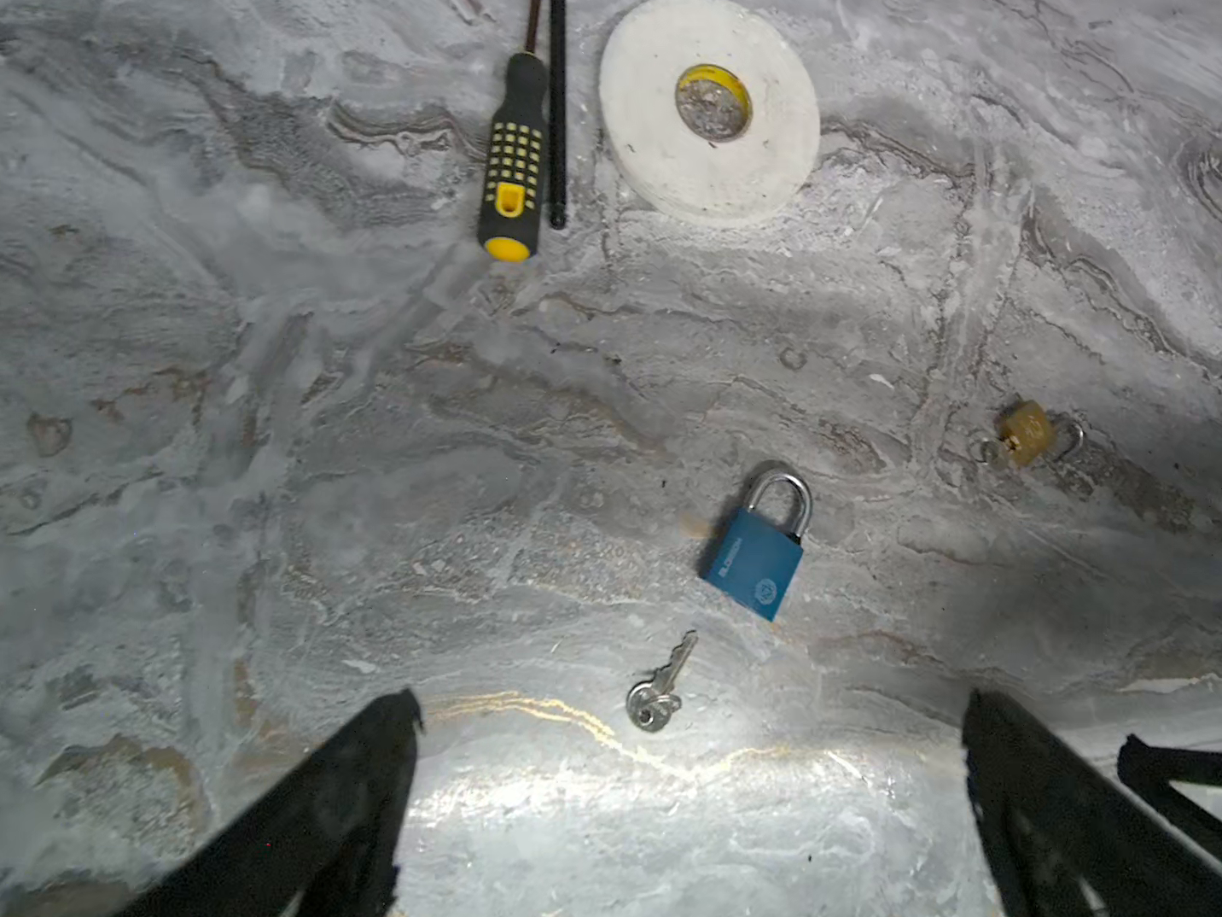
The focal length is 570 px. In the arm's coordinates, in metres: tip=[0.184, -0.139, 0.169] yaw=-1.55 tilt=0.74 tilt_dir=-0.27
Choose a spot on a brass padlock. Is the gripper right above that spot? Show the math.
Brass padlock: at (1026, 434)
Spot straight below the gripper: (594, 628)
Error right in the picture ≈ 0.224 m
Error up in the picture ≈ 0.086 m
Picture right, in the arm's axes = (cos(yaw), sin(yaw)) = (cos(-1.55), sin(-1.55)) = (0.021, -1.000)
Picture up, in the arm's axes = (-sin(yaw), cos(yaw)) = (1.000, 0.021)
Move = error right × picture right + error up × picture up = 0.224 × (0.021, -1.000) + 0.086 × (1.000, 0.021) = (0.091, -0.222) m
Target = tip + move = (0.184, -0.139) + (0.091, -0.222) = (0.275, -0.361) m
Length of the move = √(0.091² + (-0.222)²) = 0.240 m
Lined up (within 0.02 m)? 0.240 ≥ 0.02, so no
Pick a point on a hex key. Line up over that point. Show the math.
Hex key: at (556, 79)
Spot straight below the gripper: (594, 628)
Error right in the picture ≈ -0.028 m
Error up in the picture ≈ 0.237 m
Picture right, in the arm's axes = (cos(yaw), sin(yaw)) = (cos(-1.55), sin(-1.55)) = (0.021, -1.000)
Picture up, in the arm's axes = (-sin(yaw), cos(yaw)) = (1.000, 0.021)
Move = error right × picture right + error up × picture up = -0.028 × (0.021, -1.000) + 0.237 × (1.000, 0.021) = (0.236, 0.033) m
Target = tip + move = (0.184, -0.139) + (0.236, 0.033) = (0.420, -0.106) m
Length of the move = √(0.236² + 0.033²) = 0.238 m
Lined up already (within 0.02 m)? 0.238 ≥ 0.02, so no
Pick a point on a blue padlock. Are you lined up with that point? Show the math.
Blue padlock: at (755, 555)
Spot straight below the gripper: (594, 628)
Error right in the picture ≈ 0.069 m
Error up in the picture ≈ 0.029 m
Picture right, in the arm's axes = (cos(yaw), sin(yaw)) = (cos(-1.55), sin(-1.55)) = (0.021, -1.000)
Picture up, in the arm's axes = (-sin(yaw), cos(yaw)) = (1.000, 0.021)
Move = error right × picture right + error up × picture up = 0.069 × (0.021, -1.000) + 0.029 × (1.000, 0.021) = (0.030, -0.068) m
Target = tip + move = (0.184, -0.139) + (0.030, -0.068) = (0.214, -0.207) m
Length of the move = √(0.030² + (-0.068)²) = 0.074 m
Lined up (within 0.02 m)? 0.074 ≥ 0.02, so no
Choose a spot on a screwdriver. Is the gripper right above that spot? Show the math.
Screwdriver: at (514, 160)
Spot straight below the gripper: (594, 628)
Error right in the picture ≈ -0.043 m
Error up in the picture ≈ 0.181 m
Picture right, in the arm's axes = (cos(yaw), sin(yaw)) = (cos(-1.55), sin(-1.55)) = (0.021, -1.000)
Picture up, in the arm's axes = (-sin(yaw), cos(yaw)) = (1.000, 0.021)
Move = error right × picture right + error up × picture up = -0.043 × (0.021, -1.000) + 0.181 × (1.000, 0.021) = (0.180, 0.047) m
Target = tip + move = (0.184, -0.139) + (0.180, 0.047) = (0.364, -0.092) m
Length of the move = √(0.180² + 0.047²) = 0.186 m
Lined up (within 0.02 m)? 0.186 ≥ 0.02, so no
